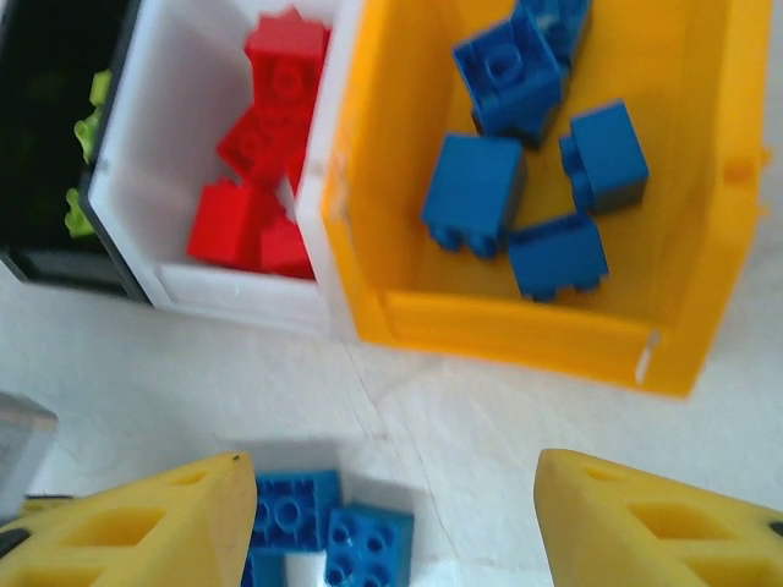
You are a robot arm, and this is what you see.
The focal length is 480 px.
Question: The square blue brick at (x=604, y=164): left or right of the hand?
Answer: right

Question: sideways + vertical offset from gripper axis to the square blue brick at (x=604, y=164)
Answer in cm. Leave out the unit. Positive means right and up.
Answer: 7.7, 3.9

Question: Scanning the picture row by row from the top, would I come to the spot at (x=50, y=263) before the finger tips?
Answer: yep

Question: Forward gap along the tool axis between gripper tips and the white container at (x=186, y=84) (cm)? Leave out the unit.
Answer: 19.2

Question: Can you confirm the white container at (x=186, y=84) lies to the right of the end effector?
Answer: nope

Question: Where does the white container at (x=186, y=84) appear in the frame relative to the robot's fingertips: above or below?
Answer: above

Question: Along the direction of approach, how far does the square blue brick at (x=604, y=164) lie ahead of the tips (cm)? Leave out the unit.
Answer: 10.7

